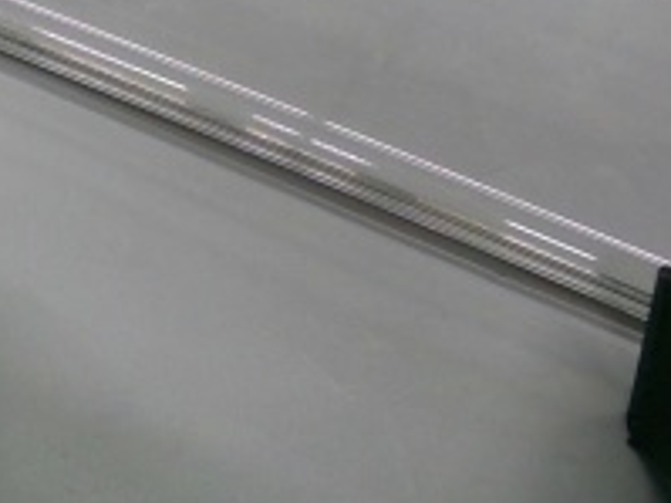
Seen from the camera, the surface at (355, 288) lies at a depth of 14.8 cm.
The z-distance from the camera to the surface at (274, 42) is 16.7 cm.
The range from the camera to the surface at (220, 501) is 12.9 cm.
Of the surface at (18, 416) and the surface at (433, 160), the camera is farther from the surface at (433, 160).
Out of the surface at (322, 248) and the surface at (15, 477), the one further from the camera is the surface at (322, 248).
